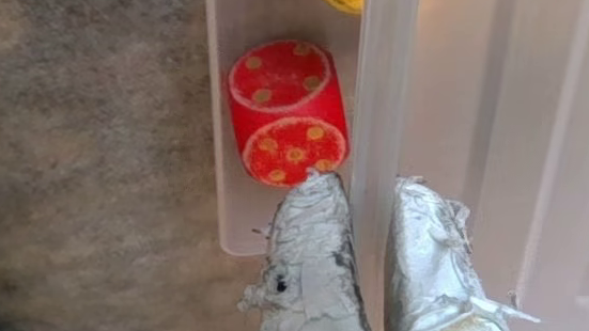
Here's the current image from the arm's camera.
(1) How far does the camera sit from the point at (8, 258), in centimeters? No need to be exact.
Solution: about 42 centimeters
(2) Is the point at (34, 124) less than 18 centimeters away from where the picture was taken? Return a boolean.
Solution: false
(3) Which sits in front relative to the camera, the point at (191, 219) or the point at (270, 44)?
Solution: the point at (270, 44)
